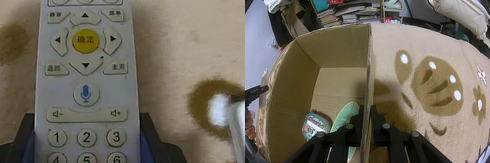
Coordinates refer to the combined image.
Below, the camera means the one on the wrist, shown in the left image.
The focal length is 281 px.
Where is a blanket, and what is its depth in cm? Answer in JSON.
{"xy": [182, 7], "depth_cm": 16.4}
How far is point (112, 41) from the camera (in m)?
0.12
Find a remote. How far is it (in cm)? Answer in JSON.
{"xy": [87, 116], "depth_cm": 10.7}
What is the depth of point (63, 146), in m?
0.10
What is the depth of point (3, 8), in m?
0.17
